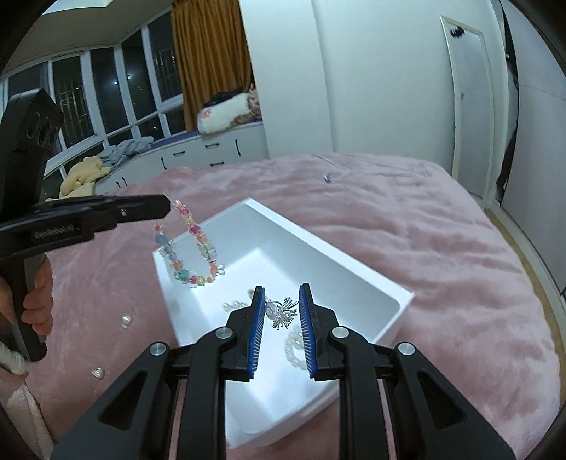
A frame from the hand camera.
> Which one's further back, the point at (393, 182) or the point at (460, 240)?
point at (393, 182)
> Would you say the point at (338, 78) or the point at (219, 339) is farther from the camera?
point at (338, 78)
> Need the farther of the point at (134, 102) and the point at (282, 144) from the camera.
point at (134, 102)
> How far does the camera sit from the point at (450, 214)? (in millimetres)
340
